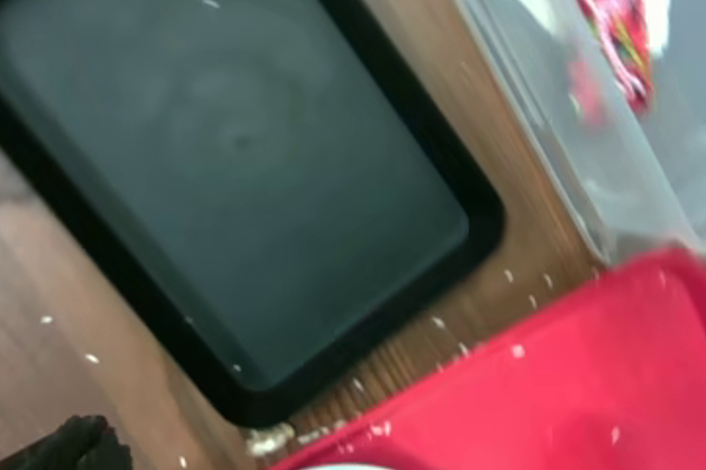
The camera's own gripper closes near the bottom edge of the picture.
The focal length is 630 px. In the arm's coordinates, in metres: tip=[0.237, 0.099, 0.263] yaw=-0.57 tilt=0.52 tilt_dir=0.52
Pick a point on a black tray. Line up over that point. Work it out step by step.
Black tray: at (148, 33)
Where the gripper would land: (300, 284)
Offset right in the image ≈ -0.083 m
Offset up in the image ≈ 0.135 m
Image right, in the arm's axes = (cos(yaw), sin(yaw)) = (cos(-0.57), sin(-0.57)) = (0.842, -0.540)
Image up, in the arm's axes = (-sin(yaw), cos(yaw)) = (0.540, 0.842)
Move = offset right × image right + offset up × image up = -0.083 × (0.842, -0.540) + 0.135 × (0.540, 0.842) = (0.003, 0.158) m
Goal = tip + move = (0.237, 0.099) + (0.003, 0.158) = (0.240, 0.257) m
Length of the move = √(0.003² + 0.158²) = 0.158 m
Already lined up (within 0.02 m)? 0.158 ≥ 0.02, so no
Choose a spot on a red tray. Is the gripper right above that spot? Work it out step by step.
Red tray: at (568, 432)
Where the gripper would land: (300, 284)
Offset right in the image ≈ 0.171 m
Offset up in the image ≈ -0.097 m
Image right, in the arm's axes = (cos(yaw), sin(yaw)) = (cos(-0.57), sin(-0.57)) = (0.842, -0.540)
Image up, in the arm's axes = (-sin(yaw), cos(yaw)) = (0.540, 0.842)
Move = offset right × image right + offset up × image up = 0.171 × (0.842, -0.540) + (-0.097) × (0.540, 0.842) = (0.092, -0.174) m
Goal = tip + move = (0.237, 0.099) + (0.092, -0.174) = (0.329, -0.075) m
Length of the move = √(0.092² + (-0.174)²) = 0.197 m
Lined up (within 0.02 m)? 0.197 ≥ 0.02, so no
